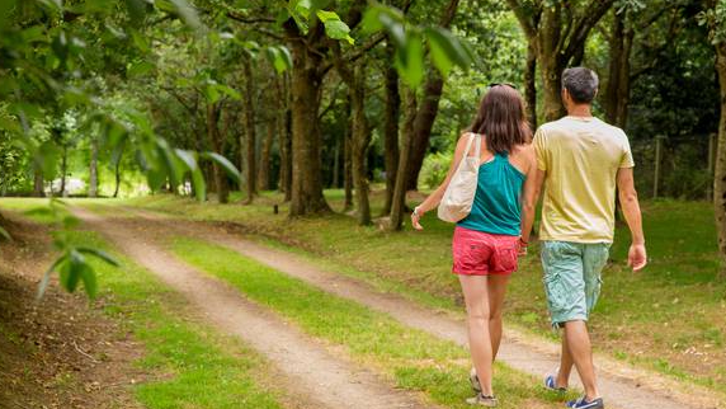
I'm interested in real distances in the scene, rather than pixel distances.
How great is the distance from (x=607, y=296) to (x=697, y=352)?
3.07 metres

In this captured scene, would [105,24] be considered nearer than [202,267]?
Yes

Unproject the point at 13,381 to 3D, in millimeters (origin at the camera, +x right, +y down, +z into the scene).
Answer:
(-2902, 1470, 7196)

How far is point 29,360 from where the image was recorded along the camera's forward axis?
8.21 metres

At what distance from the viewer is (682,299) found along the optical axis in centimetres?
1175

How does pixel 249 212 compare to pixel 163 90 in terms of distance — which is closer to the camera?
pixel 249 212

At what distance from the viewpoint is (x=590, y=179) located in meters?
6.12

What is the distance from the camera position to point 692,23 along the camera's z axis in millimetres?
18498

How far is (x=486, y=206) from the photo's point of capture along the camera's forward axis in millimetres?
6175

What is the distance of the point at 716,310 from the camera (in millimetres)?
10772

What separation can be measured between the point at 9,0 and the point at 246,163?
37299 mm

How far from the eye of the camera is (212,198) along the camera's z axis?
136ft

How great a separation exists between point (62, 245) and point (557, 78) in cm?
1437

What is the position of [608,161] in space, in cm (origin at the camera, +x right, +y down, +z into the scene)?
(172, -30, 611)

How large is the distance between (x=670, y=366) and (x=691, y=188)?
19.2 meters

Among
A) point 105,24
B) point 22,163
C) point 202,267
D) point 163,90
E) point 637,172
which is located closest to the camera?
point 105,24

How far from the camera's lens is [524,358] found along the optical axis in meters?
8.87

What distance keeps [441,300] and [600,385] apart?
581cm

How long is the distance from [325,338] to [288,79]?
27213mm

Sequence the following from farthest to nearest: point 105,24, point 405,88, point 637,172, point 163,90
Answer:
1. point 163,90
2. point 637,172
3. point 405,88
4. point 105,24

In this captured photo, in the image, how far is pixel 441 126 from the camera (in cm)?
4588

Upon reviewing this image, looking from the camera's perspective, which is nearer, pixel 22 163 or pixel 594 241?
pixel 594 241

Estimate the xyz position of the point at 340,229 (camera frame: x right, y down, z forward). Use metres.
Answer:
(-0.59, 0.65, 23.05)
